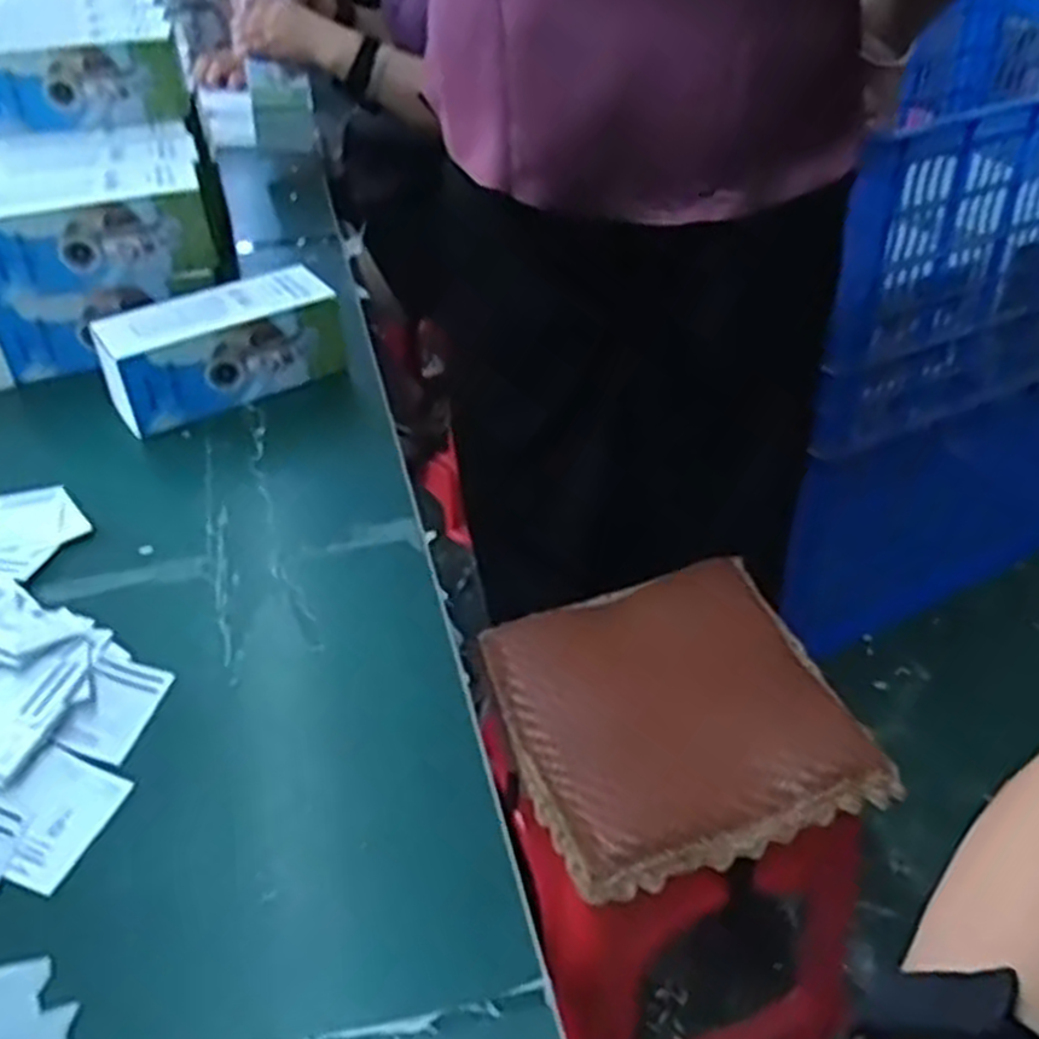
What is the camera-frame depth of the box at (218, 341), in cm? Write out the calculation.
Edges: (105, 384), (338, 313)
Actual span across the view ≈ 19.8 cm
Span in the image = √((338 − 105)² + (384 − 313)²) = 244 px
Focal length ≈ 960 px
Distance from the camera = focal length × actual span ÷ span in the image = 960 × 19.8 ÷ 244 = 77.9 cm
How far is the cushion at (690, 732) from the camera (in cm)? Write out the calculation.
Edges: (518, 780), (825, 678)
Actual span across the view ≈ 28.5 cm
Span in the image = √((825 − 518)² + (780 − 678)²) = 324 px
Distance from the camera = focal length × actual span ÷ span in the image = 960 × 28.5 ÷ 324 = 84.4 cm
